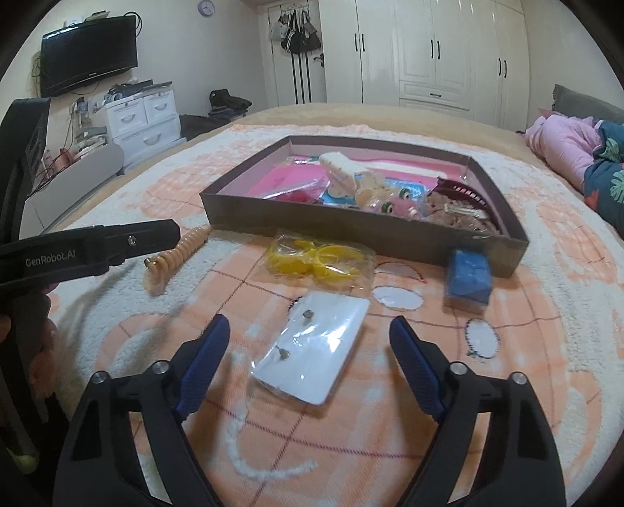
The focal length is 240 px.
Prompt: Distance from camera: which is greater, pixel (164, 101) or pixel (187, 318)?
Response: pixel (164, 101)

Prompt: From where this photo was taken, how far away is pixel (240, 66)?
Response: 2141 mm

Prompt: From the camera, how far is pixel (479, 370)?
Response: 99 mm

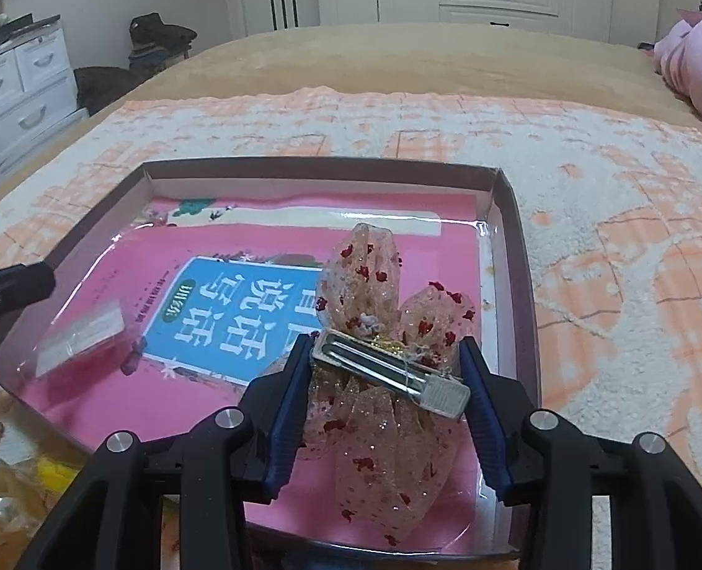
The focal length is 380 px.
Prompt: Distance from camera: which is greater, pixel (302, 0) or pixel (469, 241)?
Response: pixel (302, 0)

Prompt: From where this photo was taken, how far away is pixel (554, 264)?
Response: 212 mm

Prompt: From the camera, how far is pixel (700, 359)?
Response: 144 mm

